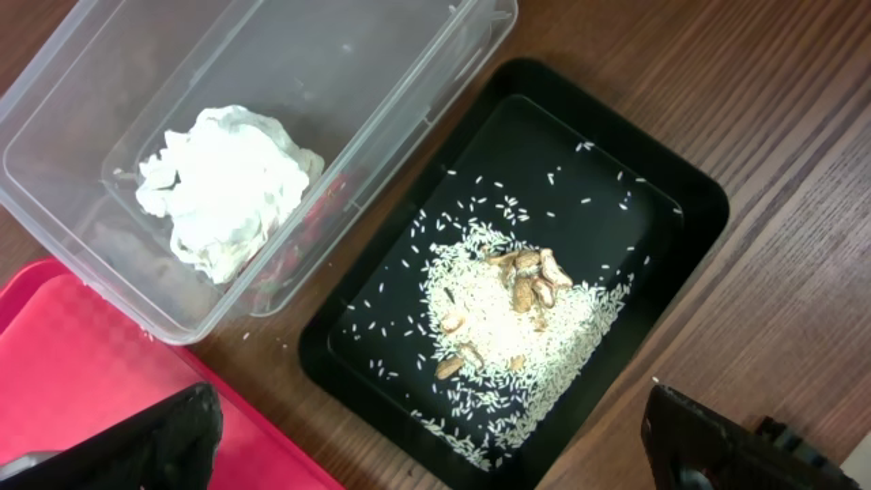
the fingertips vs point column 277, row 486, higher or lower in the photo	higher
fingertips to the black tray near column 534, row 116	11.3 in
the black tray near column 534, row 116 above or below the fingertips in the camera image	above
